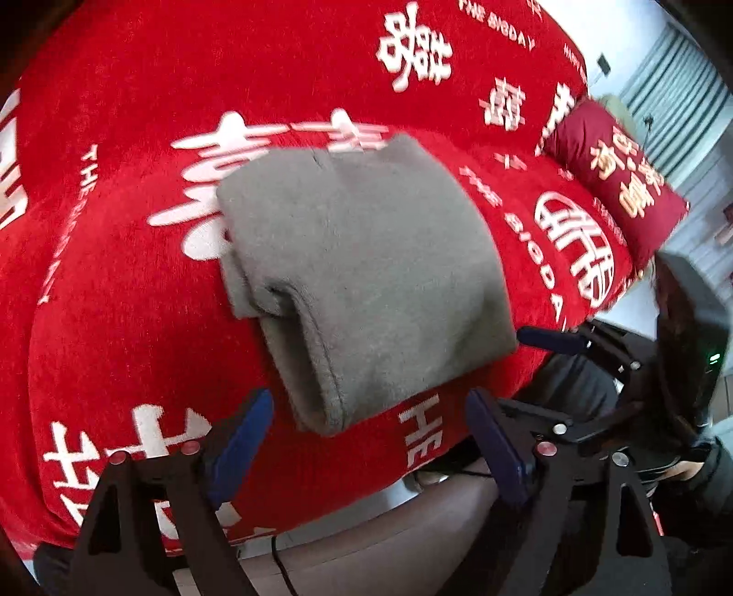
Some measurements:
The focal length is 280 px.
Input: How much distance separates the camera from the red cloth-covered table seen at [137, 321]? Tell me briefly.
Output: 6.5 inches.
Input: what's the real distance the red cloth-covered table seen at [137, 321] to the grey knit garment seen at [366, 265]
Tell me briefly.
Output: It's about 7.2 inches.
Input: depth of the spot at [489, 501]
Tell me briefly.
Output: Somewhere near 8.7 inches.
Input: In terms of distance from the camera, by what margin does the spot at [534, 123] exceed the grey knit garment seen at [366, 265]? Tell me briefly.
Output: By about 17.4 inches.
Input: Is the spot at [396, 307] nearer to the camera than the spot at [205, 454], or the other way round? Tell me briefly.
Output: Looks like the spot at [205, 454].
